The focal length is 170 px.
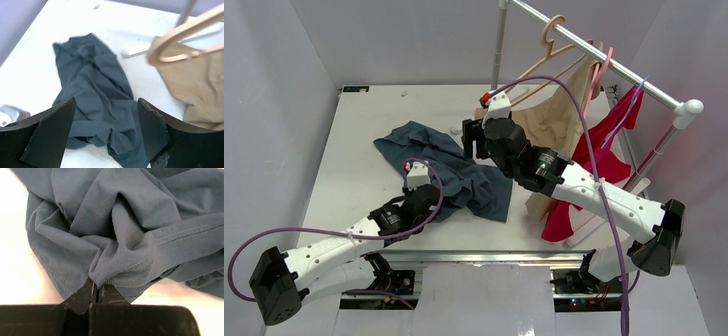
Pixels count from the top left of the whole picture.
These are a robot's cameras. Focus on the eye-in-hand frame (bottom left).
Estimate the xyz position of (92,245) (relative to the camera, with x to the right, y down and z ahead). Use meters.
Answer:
(-0.019, -0.006, 0.160)

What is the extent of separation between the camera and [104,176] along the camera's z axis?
16.5 centimetres

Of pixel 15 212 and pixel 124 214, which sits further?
pixel 15 212

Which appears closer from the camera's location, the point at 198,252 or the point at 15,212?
the point at 198,252

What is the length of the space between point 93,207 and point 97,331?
149 millimetres

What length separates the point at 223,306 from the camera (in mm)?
259

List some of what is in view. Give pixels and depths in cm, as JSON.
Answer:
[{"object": "dark slate-blue soft fabric t-shirt", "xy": [145, 218], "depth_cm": 17.7}]

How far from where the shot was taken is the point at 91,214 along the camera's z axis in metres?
0.171

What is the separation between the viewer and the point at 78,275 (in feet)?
0.556

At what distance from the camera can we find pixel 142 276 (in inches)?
5.06

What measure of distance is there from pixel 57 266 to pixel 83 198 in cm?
7.9

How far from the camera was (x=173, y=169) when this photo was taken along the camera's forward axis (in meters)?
0.242

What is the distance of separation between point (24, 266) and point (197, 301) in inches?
10.35

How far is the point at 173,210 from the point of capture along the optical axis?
7.57 inches

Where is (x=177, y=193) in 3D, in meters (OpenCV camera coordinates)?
(0.090, -0.081, 0.236)

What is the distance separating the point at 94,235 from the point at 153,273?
0.249ft

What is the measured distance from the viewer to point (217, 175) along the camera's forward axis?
0.696ft

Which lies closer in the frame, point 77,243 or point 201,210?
point 77,243
